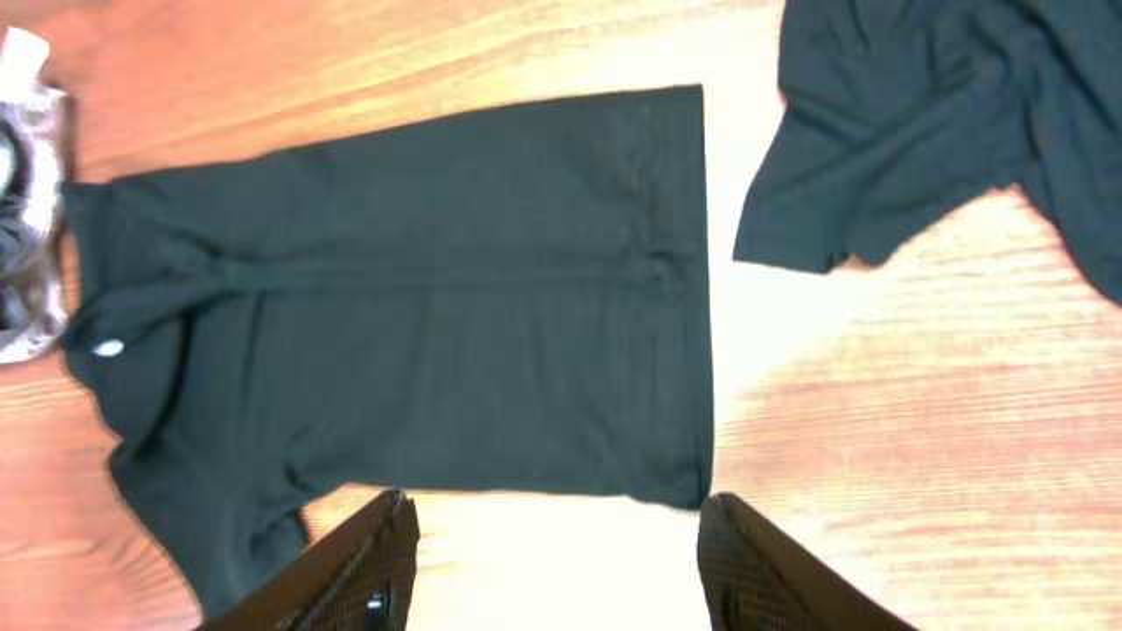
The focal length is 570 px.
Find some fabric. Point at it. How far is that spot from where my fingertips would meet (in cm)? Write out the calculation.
Where the fingertips would meet: pixel (554, 522), depth ≈ 9.5 cm
Fabric: pixel (395, 309), depth ≈ 47.4 cm
Ahead = object depth − fingertip depth = 47.4 − 9.5 = 37.9 cm
Right of the fingertips ≈ -13.3 cm
Down from the fingertips ≈ -3.8 cm
Distance = √(ahead² + right² + down²) = √(37.9² + (-13.3)² + (-3.8)²) = 40.3 cm
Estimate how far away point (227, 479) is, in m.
0.506
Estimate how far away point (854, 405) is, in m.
0.383
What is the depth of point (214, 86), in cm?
52.8
